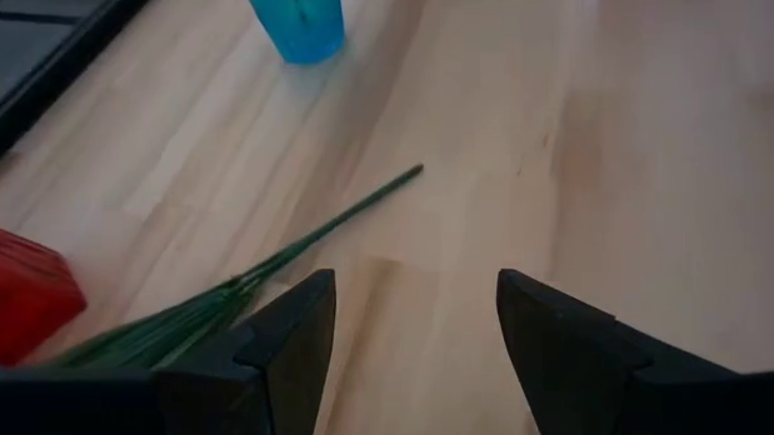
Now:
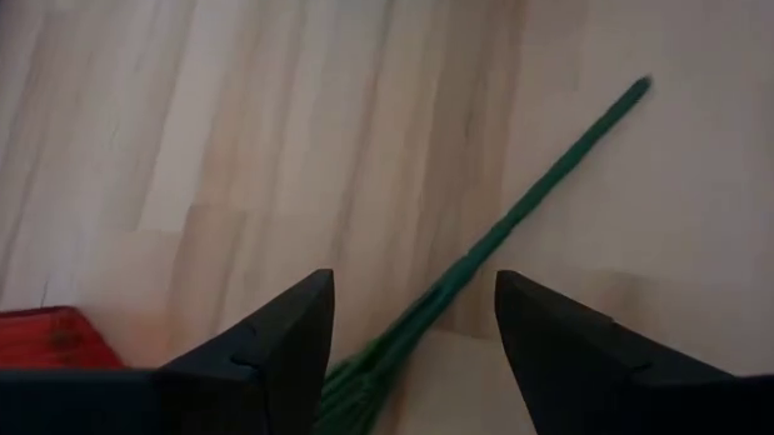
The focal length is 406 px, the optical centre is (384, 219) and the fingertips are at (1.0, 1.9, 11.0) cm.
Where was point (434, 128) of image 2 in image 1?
[310, 177]
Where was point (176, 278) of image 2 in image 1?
[134, 244]
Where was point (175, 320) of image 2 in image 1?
[124, 269]
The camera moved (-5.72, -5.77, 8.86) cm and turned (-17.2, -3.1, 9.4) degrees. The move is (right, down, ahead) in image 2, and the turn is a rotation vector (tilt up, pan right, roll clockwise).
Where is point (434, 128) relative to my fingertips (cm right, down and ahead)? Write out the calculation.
Same point in image 1: (310, 177)
Lens distortion: small
With the camera's turn undone = (310, 177) rotated by (17.2, 3.1, -9.4) degrees = (311, 60)
Parallax in x = 311 - 434 = -123 px
Pixels from centre = 311 - 384 = -73 px
Depth = (focal length · move right - pixels from centre · move ahead) / parallax = (406 · (-5.72) - (-73) · 8.86) / (-123) = (-2322.32 - (-646.78)) / (-123) = -1675.54 / (-123) = 13.6 cm
Right of the camera = (x - centre x) · depth / focal length = (434 - 384) · 13.6 / 406 = 1.7 cm
Down from the camera = (y - centre y) · depth / focal length = (128 - 219) · 13.6 / 406 = -3.0 cm
From the fingertips = (right, down, depth) - fingertips = (1.7, -3.0, 13.6) - (1.0, 1.9, 11.0) = (0.7, -4.9, 2.6) cm
Between the fingers? no
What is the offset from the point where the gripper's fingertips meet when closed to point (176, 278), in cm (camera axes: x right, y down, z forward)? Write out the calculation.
Same point in image 1: (134, 244)
Lens distortion: small
With the camera's turn undone = (134, 244) rotated by (17.2, 3.1, -9.4) degrees = (158, 161)
Parallax in y = 161 - 278 = -117 px
Pixels from centre = 161 - 219 = -58 px
Depth = (focal length · move down - pixels from centre · move ahead) / parallax = (406 · (-5.77) - (-58) · 8.86) / (-117) = (-2342.62 - (-513.88)) / (-117) = -1828.74 / (-117) = 15.6 cm
Right of the camera = (x - centre x) · depth / focal length = (176 - 384) · 15.6 / 406 = -8.0 cm
Down from the camera = (y - centre y) · depth / focal length = (278 - 219) · 15.6 / 406 = 2.3 cm
From the fingertips = (right, down, depth) - fingertips = (-8.0, 2.3, 15.6) - (1.0, 1.9, 11.0) = (-9.0, 0.4, 4.6) cm
Between the fingers? no
